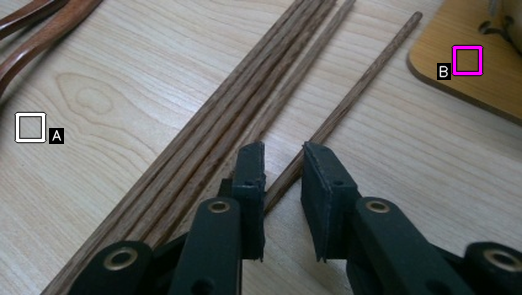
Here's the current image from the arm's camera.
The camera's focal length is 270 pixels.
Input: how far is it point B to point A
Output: About 0.220 meters, straight-line.
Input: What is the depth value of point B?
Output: 0.126 meters from the camera.
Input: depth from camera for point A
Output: Maybe 0.138 meters.
